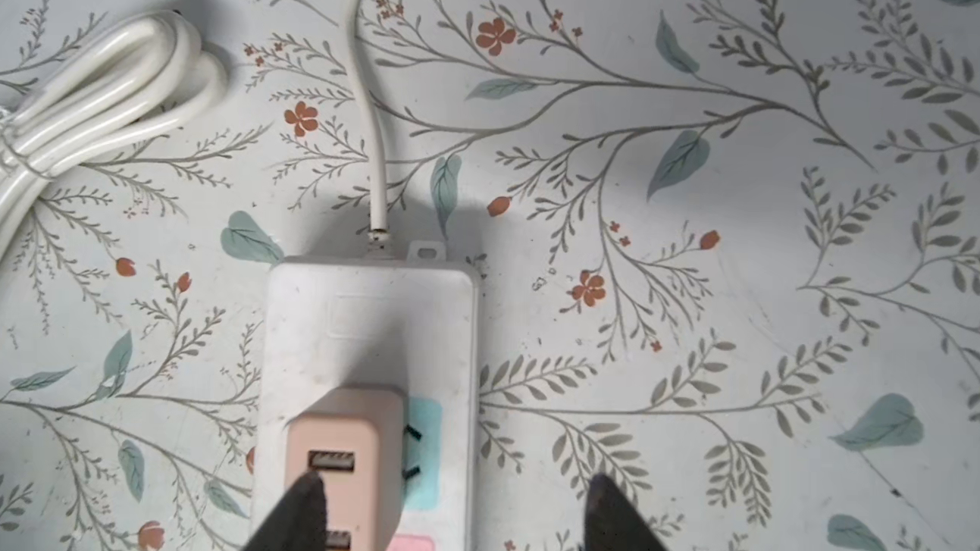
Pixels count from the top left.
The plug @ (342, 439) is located five centimetres from the end effector's fingertips.
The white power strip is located nine centimetres from the end effector's fingertips.
